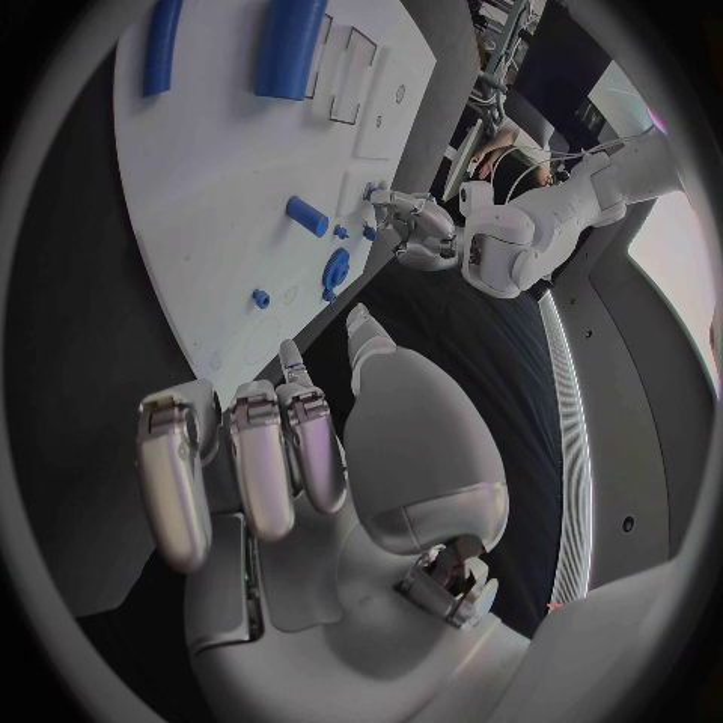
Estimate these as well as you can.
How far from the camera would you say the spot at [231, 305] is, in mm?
153

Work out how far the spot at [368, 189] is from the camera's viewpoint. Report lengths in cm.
26

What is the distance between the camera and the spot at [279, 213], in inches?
6

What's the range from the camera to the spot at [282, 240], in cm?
17

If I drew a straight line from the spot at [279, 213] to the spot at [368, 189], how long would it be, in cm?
17

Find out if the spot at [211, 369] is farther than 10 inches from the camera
No.

